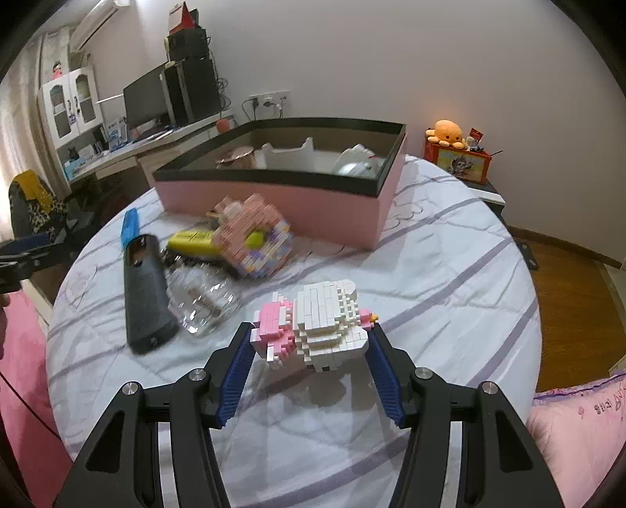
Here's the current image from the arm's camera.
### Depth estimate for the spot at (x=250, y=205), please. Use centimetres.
16.5cm

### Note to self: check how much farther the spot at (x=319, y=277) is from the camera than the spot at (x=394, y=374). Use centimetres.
9.6cm

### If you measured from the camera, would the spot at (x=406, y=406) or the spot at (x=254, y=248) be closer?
the spot at (x=406, y=406)

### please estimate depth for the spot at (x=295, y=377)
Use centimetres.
11.6cm

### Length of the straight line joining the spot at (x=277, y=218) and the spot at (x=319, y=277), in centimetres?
5.2cm

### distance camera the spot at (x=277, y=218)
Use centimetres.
17.1cm

